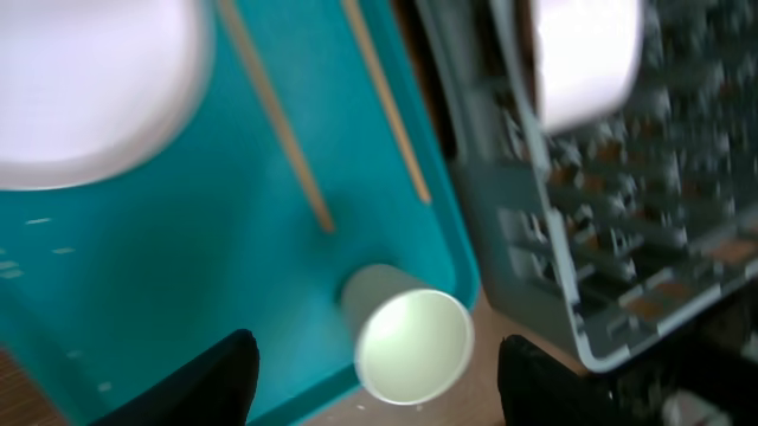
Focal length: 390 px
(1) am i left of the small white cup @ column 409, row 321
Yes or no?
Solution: yes
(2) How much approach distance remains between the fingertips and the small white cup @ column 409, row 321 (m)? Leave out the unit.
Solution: 0.113
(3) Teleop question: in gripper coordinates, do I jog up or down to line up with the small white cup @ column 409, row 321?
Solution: down
